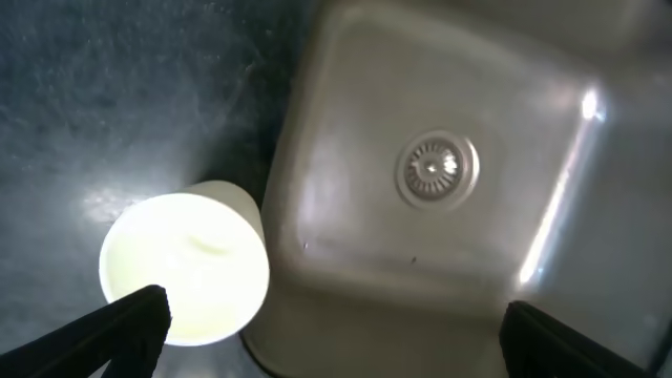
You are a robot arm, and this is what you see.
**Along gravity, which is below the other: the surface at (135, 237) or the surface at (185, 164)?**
the surface at (185, 164)

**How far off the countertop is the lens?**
about 9.4 inches

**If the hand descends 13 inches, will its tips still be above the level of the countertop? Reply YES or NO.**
NO

